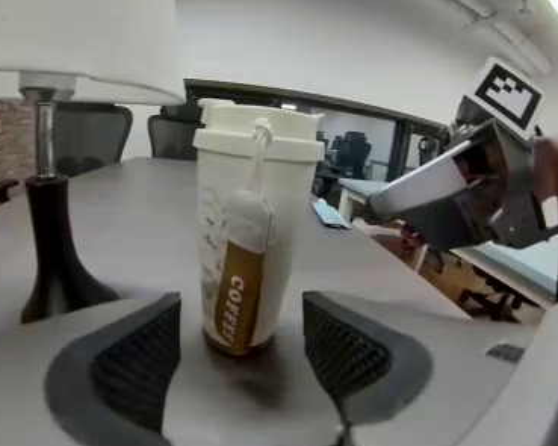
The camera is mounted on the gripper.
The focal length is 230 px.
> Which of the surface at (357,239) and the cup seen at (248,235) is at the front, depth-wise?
cup seen at (248,235)
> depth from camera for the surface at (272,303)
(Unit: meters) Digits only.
0.169
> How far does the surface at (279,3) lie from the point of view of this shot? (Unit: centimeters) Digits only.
145.9
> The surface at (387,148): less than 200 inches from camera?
yes
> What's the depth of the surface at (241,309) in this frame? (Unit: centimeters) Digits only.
14.8
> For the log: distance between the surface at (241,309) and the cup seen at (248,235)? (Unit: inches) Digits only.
2.2
